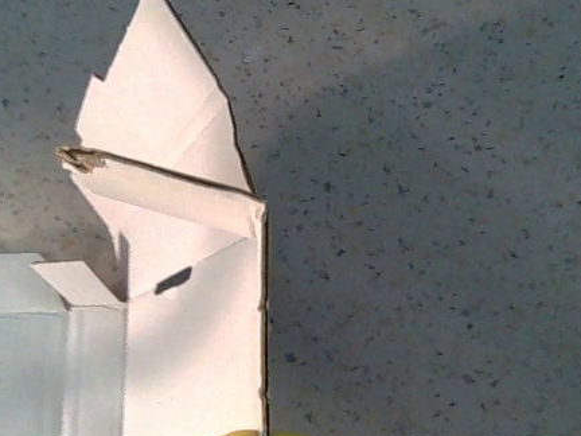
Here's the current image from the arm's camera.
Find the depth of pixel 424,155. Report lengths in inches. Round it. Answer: 9
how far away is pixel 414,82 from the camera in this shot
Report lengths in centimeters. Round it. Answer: 24
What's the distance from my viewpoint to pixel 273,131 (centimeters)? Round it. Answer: 24
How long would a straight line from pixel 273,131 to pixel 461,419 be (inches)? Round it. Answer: 6
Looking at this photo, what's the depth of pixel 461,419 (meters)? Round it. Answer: 0.20
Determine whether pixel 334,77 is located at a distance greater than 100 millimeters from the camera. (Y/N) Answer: Y
